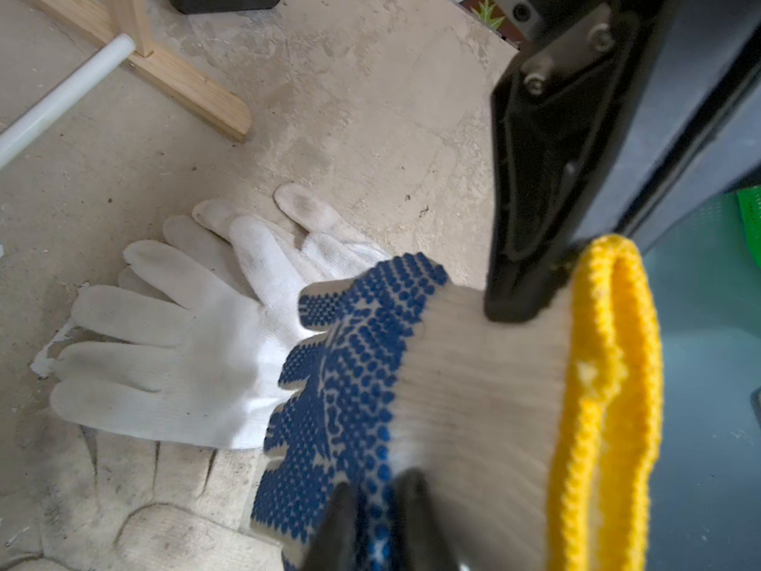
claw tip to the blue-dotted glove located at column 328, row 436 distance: 0.8 inches.
